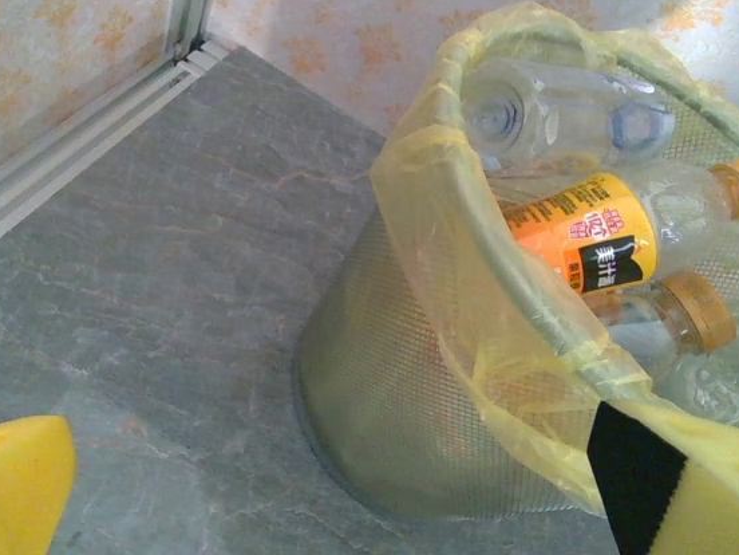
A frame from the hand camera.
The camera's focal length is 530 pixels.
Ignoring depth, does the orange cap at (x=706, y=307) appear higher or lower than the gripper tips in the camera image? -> higher
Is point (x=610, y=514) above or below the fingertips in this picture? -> below
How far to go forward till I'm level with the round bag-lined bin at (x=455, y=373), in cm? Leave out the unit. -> 9.9
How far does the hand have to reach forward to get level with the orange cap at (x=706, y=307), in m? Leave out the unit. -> 0.145
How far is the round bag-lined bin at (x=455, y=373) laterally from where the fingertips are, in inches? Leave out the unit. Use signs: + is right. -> 2.0
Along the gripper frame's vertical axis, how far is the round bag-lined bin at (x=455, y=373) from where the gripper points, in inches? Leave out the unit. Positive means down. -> 2.8
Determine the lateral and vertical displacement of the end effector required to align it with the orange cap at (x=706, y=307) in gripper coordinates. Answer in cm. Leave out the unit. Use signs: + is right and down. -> (18.2, 6.9)
